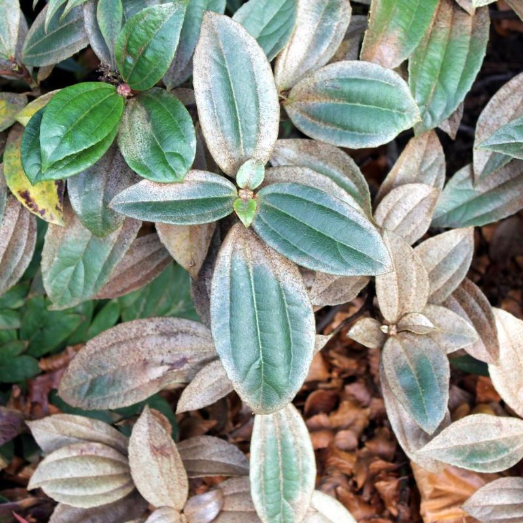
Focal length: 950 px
How wide should I open the fingers to get around the brown leaf at column 156, row 464? In millimetres, please.

32

How much does the brown leaf at column 156, row 464 measure along its longest side? In millimetres, please.

62

